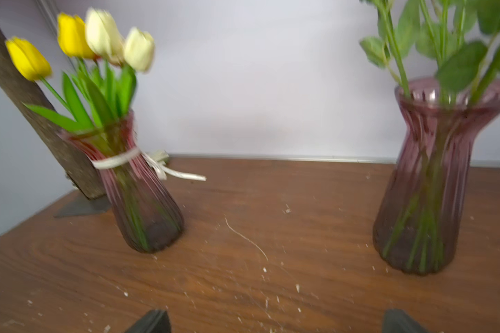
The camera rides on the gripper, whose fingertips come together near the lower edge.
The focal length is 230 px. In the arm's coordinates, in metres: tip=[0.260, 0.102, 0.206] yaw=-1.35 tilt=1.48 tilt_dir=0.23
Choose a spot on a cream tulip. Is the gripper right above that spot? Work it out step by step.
Cream tulip: at (138, 46)
Spot straight below the gripper: below the image
Error right in the image ≈ -0.149 m
Error up in the image ≈ 0.293 m
Image right, in the arm's axes = (cos(yaw), sin(yaw)) = (cos(-1.35), sin(-1.35)) = (0.219, -0.976)
Image up, in the arm's axes = (-sin(yaw), cos(yaw)) = (0.976, 0.219)
Move = error right · image right + error up · image up = -0.149 · (0.219, -0.976) + 0.293 · (0.976, 0.219) = (0.253, 0.210) m
Goal = tip + move = (0.260, 0.102) + (0.253, 0.210) = (0.513, 0.312) m
Distance to move = √(0.253² + 0.210²) = 0.329 m
Lined up (within 0.02 m)? 0.329 ≥ 0.02, so no
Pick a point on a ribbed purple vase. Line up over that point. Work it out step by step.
Ribbed purple vase: at (418, 217)
Spot straight below the gripper: below the image
Error right in the image ≈ 0.162 m
Error up in the image ≈ 0.161 m
Image right, in the arm's axes = (cos(yaw), sin(yaw)) = (cos(-1.35), sin(-1.35)) = (0.219, -0.976)
Image up, in the arm's axes = (-sin(yaw), cos(yaw)) = (0.976, 0.219)
Move = error right · image right + error up · image up = 0.162 · (0.219, -0.976) + 0.161 · (0.976, 0.219) = (0.193, -0.123) m
Goal = tip + move = (0.260, 0.102) + (0.193, -0.123) = (0.453, -0.021) m
Distance to move = √(0.193² + (-0.123)²) = 0.229 m
Lined up to begin with (within 0.02 m)? 0.229 ≥ 0.02, so no
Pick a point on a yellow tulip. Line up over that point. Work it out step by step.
Yellow tulip: at (31, 63)
Spot straight below the gripper: below the image
Error right in the image ≈ -0.295 m
Error up in the image ≈ 0.285 m
Image right, in the arm's axes = (cos(yaw), sin(yaw)) = (cos(-1.35), sin(-1.35)) = (0.219, -0.976)
Image up, in the arm's axes = (-sin(yaw), cos(yaw)) = (0.976, 0.219)
Move = error right · image right + error up · image up = -0.295 · (0.219, -0.976) + 0.285 · (0.976, 0.219) = (0.214, 0.350) m
Goal = tip + move = (0.260, 0.102) + (0.214, 0.350) = (0.474, 0.452) m
Distance to move = √(0.214² + 0.350²) = 0.410 m
Lined up to begin with (within 0.02 m)? 0.410 ≥ 0.02, so no
